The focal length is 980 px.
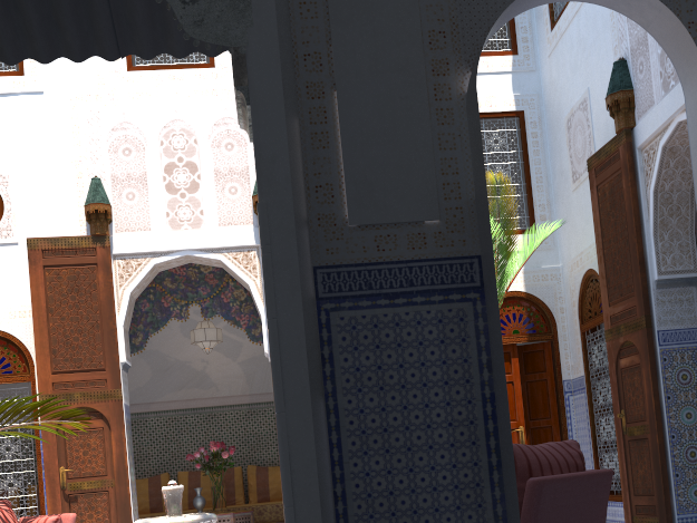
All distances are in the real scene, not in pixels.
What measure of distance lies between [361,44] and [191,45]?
0.94 metres

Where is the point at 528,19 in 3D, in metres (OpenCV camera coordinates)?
(1.42, -1.87, 8.02)

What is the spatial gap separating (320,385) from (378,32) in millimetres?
1006

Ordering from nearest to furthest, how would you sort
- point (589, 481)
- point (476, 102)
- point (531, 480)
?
point (476, 102)
point (531, 480)
point (589, 481)

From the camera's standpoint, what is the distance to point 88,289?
7.23 meters

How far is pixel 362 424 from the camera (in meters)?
2.64

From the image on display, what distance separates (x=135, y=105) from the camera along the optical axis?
7.64m

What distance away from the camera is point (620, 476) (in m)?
6.07

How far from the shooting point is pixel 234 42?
100 inches

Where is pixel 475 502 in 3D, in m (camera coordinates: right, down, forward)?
(0.35, 0.66, 2.61)

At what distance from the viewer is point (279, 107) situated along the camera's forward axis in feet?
8.28

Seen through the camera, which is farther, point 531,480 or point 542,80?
point 542,80

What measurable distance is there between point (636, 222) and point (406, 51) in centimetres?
337

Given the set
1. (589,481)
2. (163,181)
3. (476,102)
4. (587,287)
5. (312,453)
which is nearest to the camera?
(312,453)

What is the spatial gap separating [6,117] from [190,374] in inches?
119

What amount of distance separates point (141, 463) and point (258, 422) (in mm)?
1180

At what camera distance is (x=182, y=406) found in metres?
9.43

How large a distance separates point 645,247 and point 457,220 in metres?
3.40

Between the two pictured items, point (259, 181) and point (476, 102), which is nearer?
point (259, 181)

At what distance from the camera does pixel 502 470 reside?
8.66 ft

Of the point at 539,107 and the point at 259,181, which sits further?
the point at 539,107

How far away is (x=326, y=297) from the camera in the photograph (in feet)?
8.91

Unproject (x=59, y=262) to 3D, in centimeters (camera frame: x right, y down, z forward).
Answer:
(-208, 2, 724)
